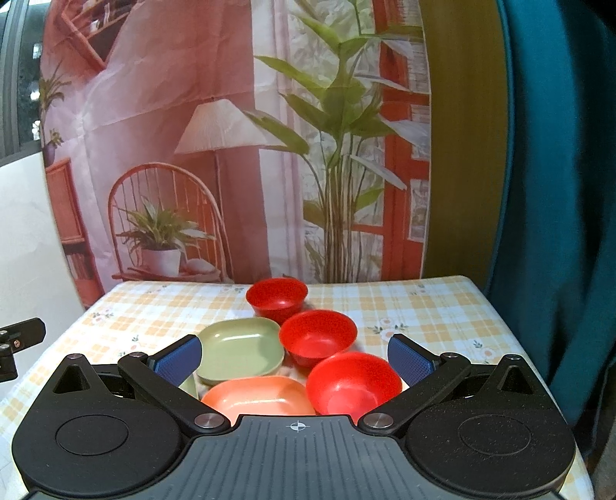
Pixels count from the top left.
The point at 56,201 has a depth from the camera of 77 cm.
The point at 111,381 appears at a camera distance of 7 cm.
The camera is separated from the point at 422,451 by 4 cm.
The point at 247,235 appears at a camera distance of 74 cm.
